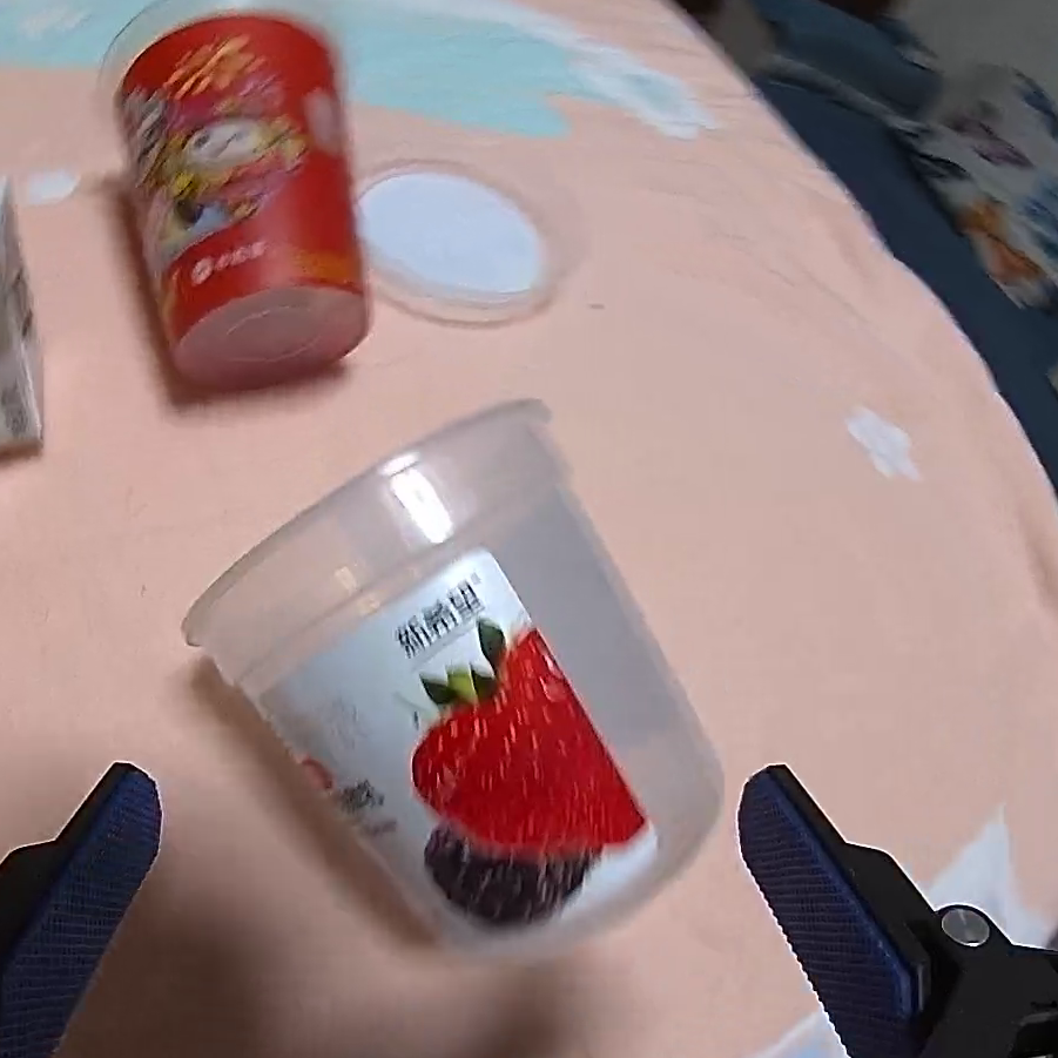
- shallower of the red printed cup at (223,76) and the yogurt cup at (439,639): yogurt cup
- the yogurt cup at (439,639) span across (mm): 60
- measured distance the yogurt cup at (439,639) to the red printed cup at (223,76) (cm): 15.8
